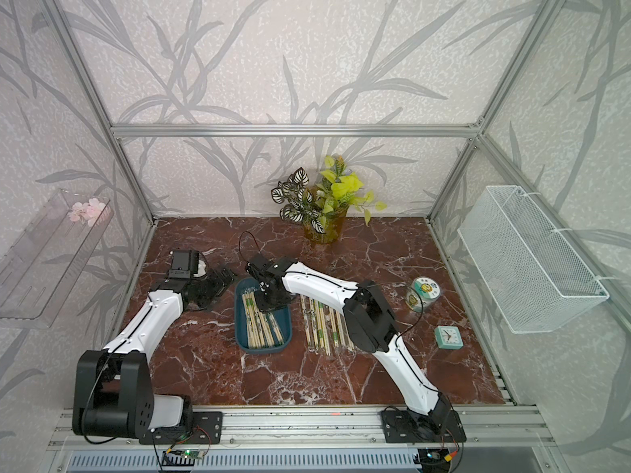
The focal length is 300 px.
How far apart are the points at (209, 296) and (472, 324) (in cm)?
83.7
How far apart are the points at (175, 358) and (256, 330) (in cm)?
24.7
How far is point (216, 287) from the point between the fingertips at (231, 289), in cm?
10.1
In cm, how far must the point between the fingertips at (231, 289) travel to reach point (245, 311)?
11.2
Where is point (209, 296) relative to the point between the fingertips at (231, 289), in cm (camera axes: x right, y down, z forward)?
-4.1, 0.0, -11.1
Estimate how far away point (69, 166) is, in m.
0.805
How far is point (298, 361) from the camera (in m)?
0.864
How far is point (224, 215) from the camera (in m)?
1.247
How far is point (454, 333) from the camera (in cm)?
89.1
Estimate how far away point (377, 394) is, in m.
0.803
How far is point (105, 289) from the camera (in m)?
0.972
